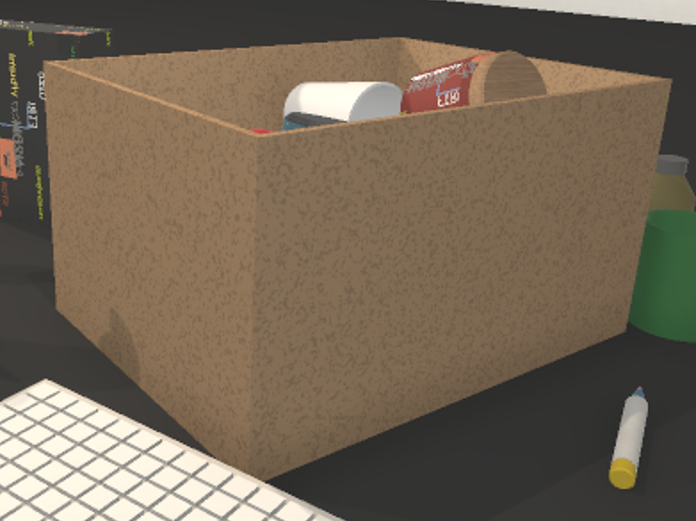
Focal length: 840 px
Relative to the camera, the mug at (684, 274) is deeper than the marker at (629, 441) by 16.2 centimetres.
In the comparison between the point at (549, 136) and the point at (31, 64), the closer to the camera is the point at (549, 136).
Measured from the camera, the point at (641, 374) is 69.8 centimetres away.
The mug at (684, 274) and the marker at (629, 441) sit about 21.7 centimetres from each other.
